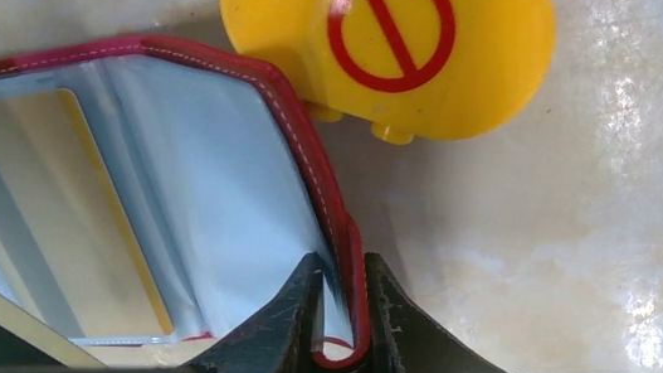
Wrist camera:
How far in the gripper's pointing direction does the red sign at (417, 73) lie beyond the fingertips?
I'd say 0.7 centimeters.
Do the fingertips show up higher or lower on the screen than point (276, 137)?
The fingertips are lower in the picture.
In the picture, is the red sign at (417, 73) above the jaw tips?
Yes.
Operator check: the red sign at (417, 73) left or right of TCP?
Easy: right.
